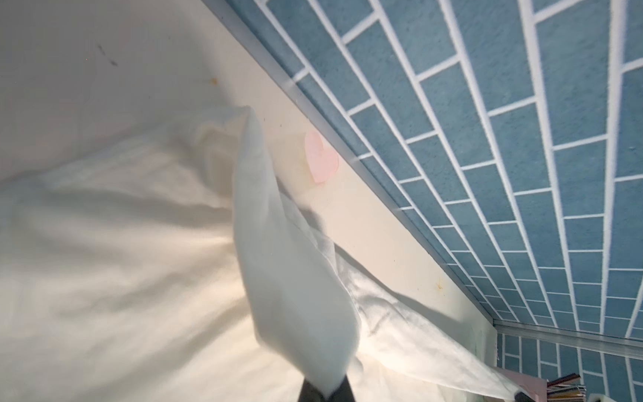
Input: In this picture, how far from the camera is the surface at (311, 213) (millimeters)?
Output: 245
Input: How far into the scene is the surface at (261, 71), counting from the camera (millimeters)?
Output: 228
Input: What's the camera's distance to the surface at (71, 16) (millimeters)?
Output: 145
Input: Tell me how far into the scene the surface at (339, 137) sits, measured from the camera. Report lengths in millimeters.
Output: 318
